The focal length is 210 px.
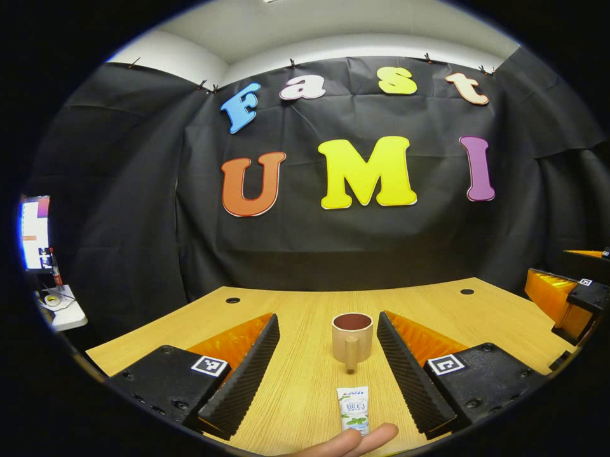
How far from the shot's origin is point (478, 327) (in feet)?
0.903

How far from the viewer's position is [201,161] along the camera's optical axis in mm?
797

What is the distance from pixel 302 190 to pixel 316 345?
0.575m

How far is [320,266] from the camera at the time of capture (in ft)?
2.291

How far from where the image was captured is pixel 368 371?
25.3cm

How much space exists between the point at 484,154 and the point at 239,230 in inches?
41.35

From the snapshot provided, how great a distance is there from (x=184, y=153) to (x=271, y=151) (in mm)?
433

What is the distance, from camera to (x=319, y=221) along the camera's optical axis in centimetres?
70.4

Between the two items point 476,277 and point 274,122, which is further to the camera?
point 274,122

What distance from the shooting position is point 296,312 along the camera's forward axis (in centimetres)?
52.6

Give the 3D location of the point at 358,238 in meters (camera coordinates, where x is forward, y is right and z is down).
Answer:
(0.662, 0.179, 0.037)

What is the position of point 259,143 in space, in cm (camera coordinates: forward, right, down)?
(79.3, -20.4, -41.1)

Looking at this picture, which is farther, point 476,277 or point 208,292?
point 208,292

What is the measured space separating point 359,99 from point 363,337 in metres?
0.951

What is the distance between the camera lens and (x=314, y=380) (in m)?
0.247

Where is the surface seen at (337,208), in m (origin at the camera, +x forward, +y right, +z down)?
(0.694, 0.110, -0.079)

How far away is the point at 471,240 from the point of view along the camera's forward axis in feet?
1.900

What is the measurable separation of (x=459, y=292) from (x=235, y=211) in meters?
0.876

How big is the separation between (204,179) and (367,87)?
86.8cm

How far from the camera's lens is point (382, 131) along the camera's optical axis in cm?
66.2
